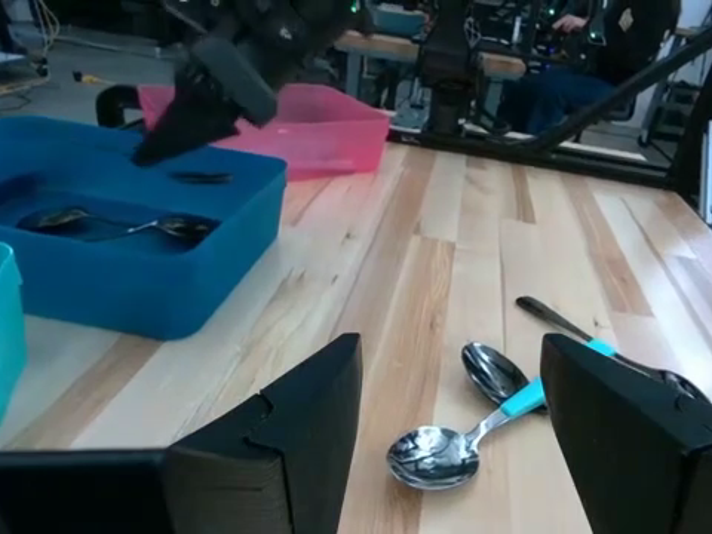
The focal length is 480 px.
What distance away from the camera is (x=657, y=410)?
6.4cm

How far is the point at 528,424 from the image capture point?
27.0 centimetres

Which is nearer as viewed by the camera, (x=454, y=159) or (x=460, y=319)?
(x=460, y=319)

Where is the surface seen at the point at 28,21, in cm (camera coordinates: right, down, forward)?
(-254.3, -192.4, 405.5)

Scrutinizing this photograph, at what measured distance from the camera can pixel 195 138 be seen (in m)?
0.35

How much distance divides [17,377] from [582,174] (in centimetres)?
68.5

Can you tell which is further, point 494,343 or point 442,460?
point 494,343

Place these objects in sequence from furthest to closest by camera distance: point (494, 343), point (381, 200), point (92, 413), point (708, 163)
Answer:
1. point (708, 163)
2. point (381, 200)
3. point (494, 343)
4. point (92, 413)

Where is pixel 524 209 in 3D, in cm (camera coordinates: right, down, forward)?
(19.8, -6.7, 54.6)

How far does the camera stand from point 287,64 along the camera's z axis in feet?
1.14

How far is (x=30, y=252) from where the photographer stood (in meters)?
0.29

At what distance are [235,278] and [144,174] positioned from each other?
0.561 ft

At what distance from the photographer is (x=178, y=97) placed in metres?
0.34

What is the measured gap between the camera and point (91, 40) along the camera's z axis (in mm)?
4701

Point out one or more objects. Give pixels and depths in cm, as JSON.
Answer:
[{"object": "blue tray", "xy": [152, 267], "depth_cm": 28.3}]

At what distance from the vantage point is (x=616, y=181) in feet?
2.21

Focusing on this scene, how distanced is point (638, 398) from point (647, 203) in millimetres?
648

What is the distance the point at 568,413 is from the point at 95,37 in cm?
571.7
